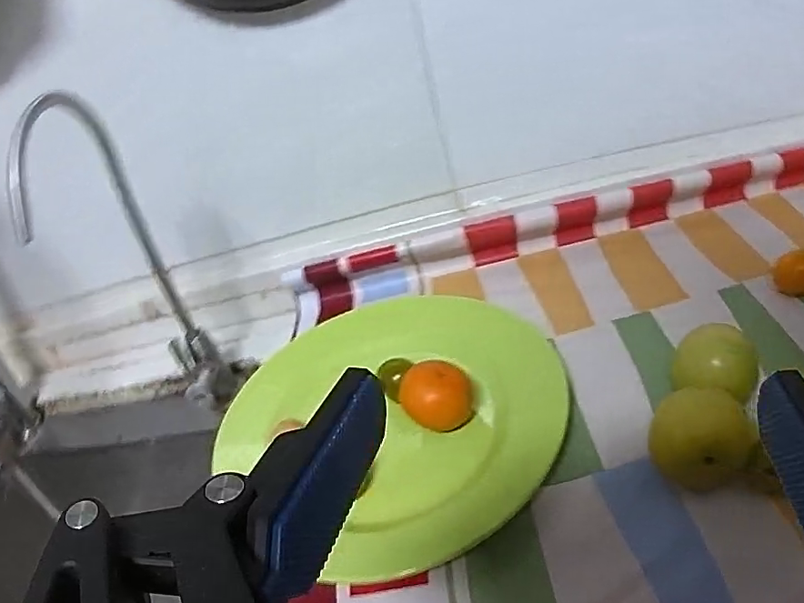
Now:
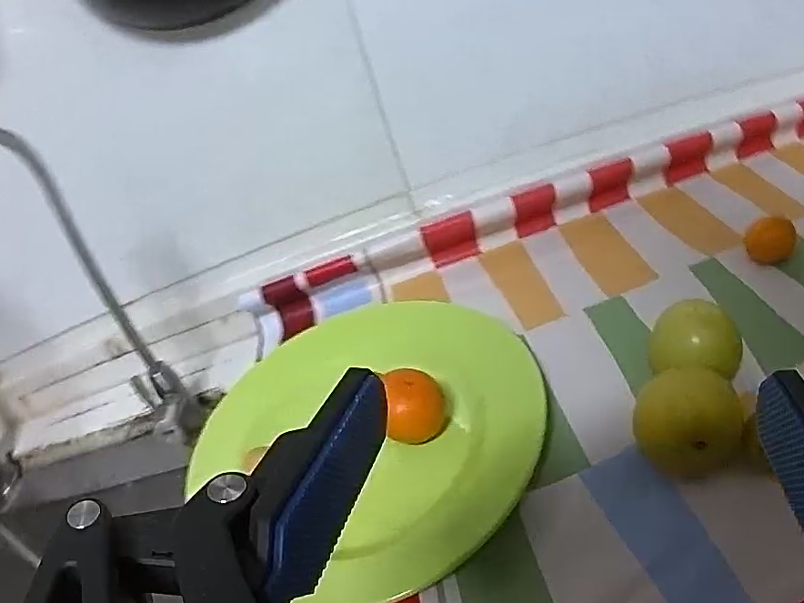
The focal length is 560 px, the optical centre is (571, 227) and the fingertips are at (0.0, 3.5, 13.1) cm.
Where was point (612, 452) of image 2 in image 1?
[626, 459]
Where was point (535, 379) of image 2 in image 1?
[560, 382]
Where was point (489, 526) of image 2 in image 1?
[501, 516]
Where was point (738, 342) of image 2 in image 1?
[756, 368]
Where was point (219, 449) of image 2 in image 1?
[247, 424]
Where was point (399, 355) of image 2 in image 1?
[432, 346]
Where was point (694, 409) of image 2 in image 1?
[707, 427]
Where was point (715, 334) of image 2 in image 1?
[735, 359]
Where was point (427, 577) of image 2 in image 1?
[437, 557]
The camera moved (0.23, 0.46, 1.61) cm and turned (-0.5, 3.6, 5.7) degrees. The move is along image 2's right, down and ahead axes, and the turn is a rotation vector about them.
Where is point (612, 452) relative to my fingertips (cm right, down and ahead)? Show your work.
Same point in image 1: (626, 459)
Lens distortion: small
Corrected for the turn = (626, 459) rotated by (0.5, -3.6, -5.7) degrees = (613, 447)
Shift in y = 447 − 452 = -5 px, too small to triangulate
Estimated depth ≈ 25.5 cm
Right of the camera ≈ 2.0 cm
Down from the camera ≈ 10.9 cm
From the fingertips = (right, down, depth) − fingertips = (2.0, 10.9, 25.5) − (0.0, 3.5, 13.1) = (2.0, 7.4, 12.4) cm
Would the fingertips close on that exact spot? no
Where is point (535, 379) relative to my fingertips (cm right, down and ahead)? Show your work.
Same point in image 1: (560, 382)
Lens distortion: small
Corrected for the turn = (560, 382) rotated by (0.5, -3.6, -5.7) degrees = (540, 379)
Shift in x = 540 − 535 = 5 px, too small to triangulate
Estimated depth ≈ 28.1 cm
Right of the camera ≈ -1.9 cm
Down from the camera ≈ 7.8 cm
From the fingertips = (right, down, depth) − fingertips = (-1.9, 7.8, 28.1) − (0.0, 3.5, 13.1) = (-1.9, 4.3, 15.0) cm
Would the fingertips close on that exact spot? no
